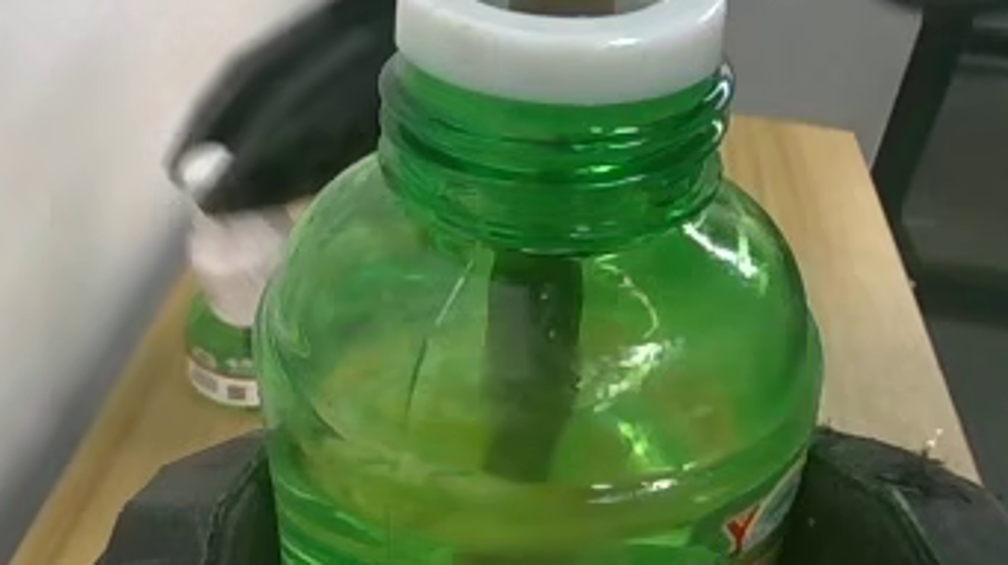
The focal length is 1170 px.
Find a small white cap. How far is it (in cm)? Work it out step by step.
Location: (654, 45)
Endpoints: (397, 11), (721, 32)
Size in pixels = sqrt((721 - 397)**2 + (32 - 11)**2) = 325 px
Actual size ~ 2.0 cm
Depth = focal length * actual size / size in pixels = 1170 * 2.0 / 325 = 7.2 cm
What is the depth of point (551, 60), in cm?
6.7
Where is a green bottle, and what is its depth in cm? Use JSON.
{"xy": [542, 356], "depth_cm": 7.7}
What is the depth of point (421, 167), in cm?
7.6
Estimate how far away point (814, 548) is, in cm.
8.7
